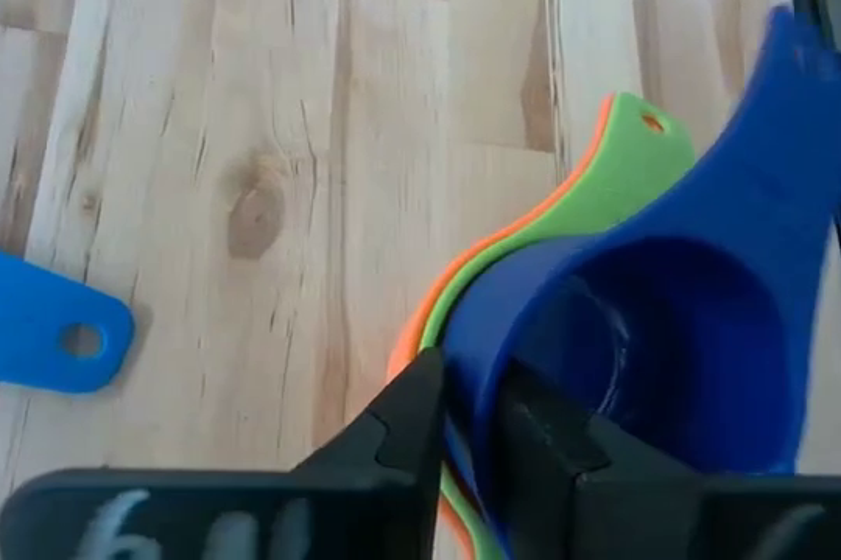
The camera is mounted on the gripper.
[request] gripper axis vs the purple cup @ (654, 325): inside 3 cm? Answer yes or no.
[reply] no
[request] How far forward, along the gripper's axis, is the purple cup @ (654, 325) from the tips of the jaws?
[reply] approx. 19 mm
